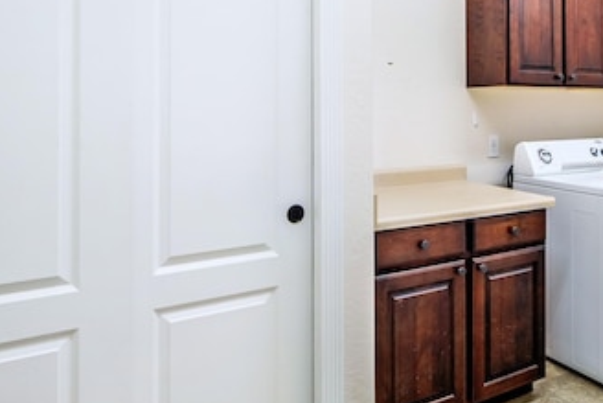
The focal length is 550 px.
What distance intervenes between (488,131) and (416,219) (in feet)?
3.97

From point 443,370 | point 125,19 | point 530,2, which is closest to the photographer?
point 125,19

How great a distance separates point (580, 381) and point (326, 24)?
1982 millimetres

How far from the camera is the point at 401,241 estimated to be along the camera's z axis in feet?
6.24

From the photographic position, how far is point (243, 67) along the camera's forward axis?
160 cm

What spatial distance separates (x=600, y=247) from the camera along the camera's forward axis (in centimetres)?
225

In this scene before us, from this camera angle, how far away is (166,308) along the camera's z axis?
155 centimetres

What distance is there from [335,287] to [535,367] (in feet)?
3.77

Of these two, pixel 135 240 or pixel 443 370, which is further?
pixel 443 370

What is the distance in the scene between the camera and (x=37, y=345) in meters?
1.41

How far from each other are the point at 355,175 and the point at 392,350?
26.2 inches

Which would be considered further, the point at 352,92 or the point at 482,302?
the point at 482,302

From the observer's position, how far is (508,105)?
9.51ft

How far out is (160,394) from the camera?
1554mm

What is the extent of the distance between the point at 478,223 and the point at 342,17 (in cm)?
94

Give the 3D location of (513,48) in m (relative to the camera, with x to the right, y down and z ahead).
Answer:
(1.01, -0.72, 2.51)

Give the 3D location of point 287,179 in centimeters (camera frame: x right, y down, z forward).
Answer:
(-3, -6, 166)

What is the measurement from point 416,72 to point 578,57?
0.86 meters

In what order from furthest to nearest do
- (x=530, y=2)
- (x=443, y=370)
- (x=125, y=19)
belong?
(x=530, y=2) → (x=443, y=370) → (x=125, y=19)

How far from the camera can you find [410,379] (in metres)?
1.95

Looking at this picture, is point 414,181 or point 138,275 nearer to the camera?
point 138,275

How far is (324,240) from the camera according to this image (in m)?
1.66

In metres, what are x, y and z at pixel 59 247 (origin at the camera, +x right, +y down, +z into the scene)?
(-0.57, 0.11, 1.42)
